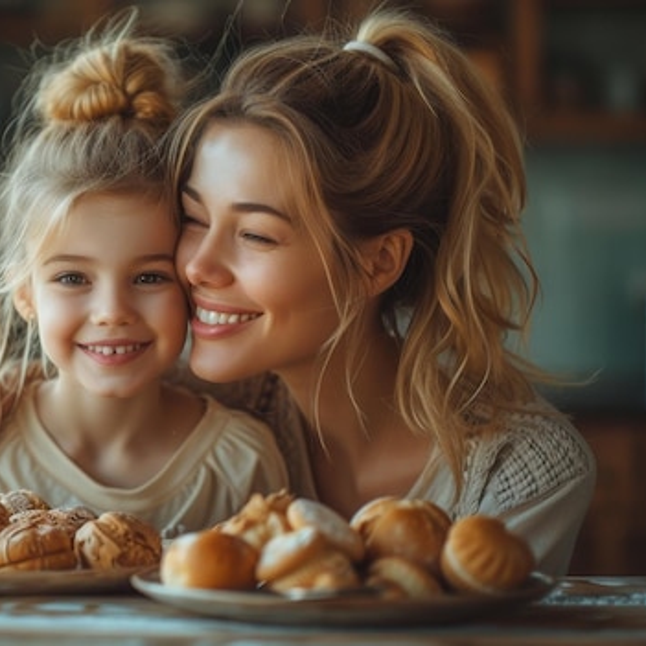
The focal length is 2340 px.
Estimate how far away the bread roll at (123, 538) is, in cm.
132.5
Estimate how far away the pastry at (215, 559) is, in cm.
123.1
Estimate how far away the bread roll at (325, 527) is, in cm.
123.7
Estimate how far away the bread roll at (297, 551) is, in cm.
121.9
